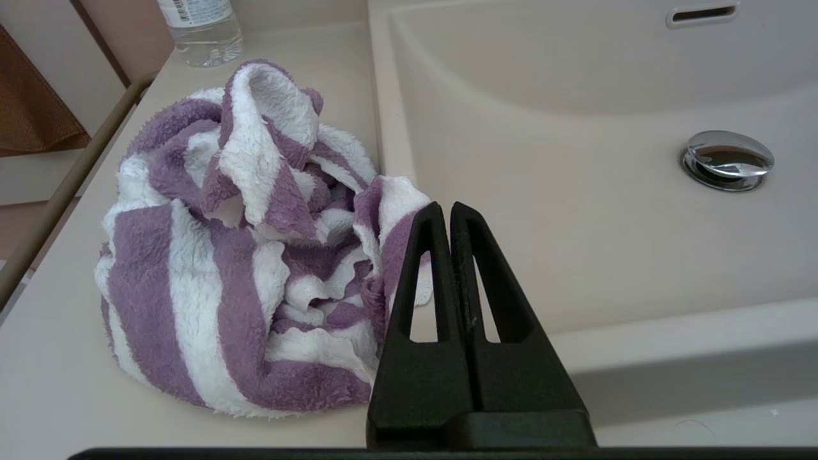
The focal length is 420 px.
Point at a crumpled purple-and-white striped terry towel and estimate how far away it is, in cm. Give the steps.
Location: (243, 255)
Edges: (205, 407), (304, 89)
Apparent size = √((304 - 205)² + (407 - 89)²) = 333 px
Real size ≈ 14.6 cm
Distance = focal length × real size / apparent size = 420 × 14.6 / 333 = 18.4 cm
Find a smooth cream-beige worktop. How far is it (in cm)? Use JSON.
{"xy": [52, 370], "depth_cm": 20.3}
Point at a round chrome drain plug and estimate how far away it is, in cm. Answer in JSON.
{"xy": [727, 158], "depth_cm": 34.5}
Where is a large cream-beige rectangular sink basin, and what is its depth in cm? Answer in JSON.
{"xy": [574, 210], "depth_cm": 32.6}
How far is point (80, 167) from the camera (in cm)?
35.1
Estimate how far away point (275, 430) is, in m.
0.18
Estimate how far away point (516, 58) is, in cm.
38.4
